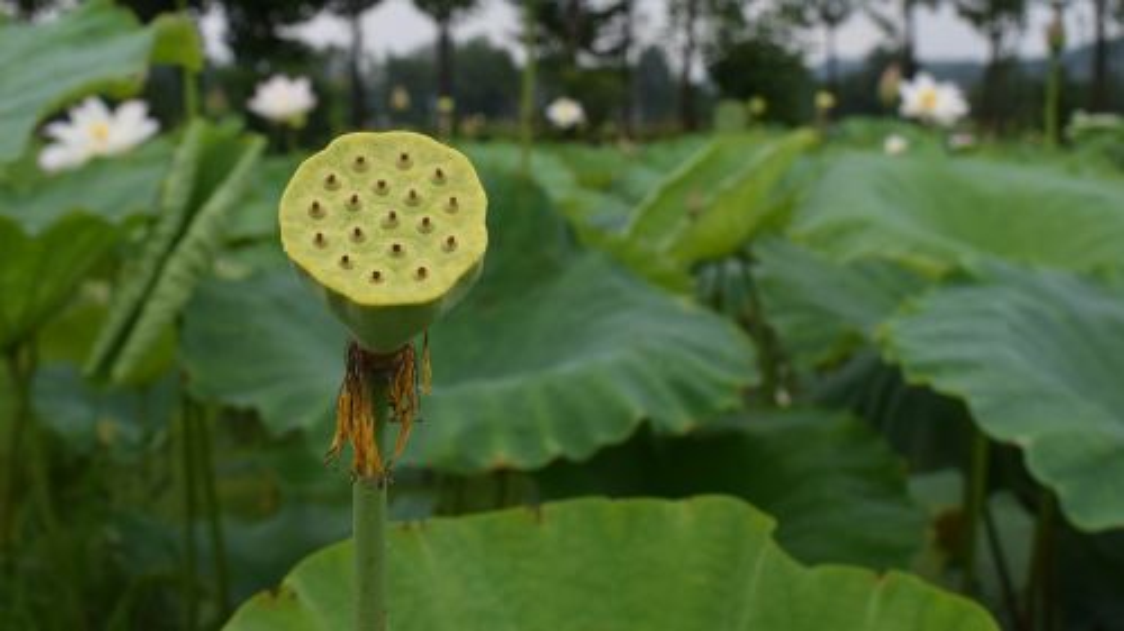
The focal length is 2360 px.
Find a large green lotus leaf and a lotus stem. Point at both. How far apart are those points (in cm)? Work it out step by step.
Large green lotus leaf: at (491, 353), depth ~ 222.6 cm
Lotus stem: at (212, 510), depth ~ 224.4 cm
Gap across the image ~ 30.5 cm
Depth gap = 224.4 - 222.6 = 1.8 cm
Total distance = sqrt(gap across the image**2 + depth gap**2) = sqrt(30.5**2 + 1.8**2) = 30.6 cm
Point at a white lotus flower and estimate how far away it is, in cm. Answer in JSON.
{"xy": [95, 133], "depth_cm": 321.7}
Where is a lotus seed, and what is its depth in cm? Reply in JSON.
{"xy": [392, 232], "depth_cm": 118.2}
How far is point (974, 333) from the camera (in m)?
2.010
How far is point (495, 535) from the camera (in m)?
1.599
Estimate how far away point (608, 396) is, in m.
1.995
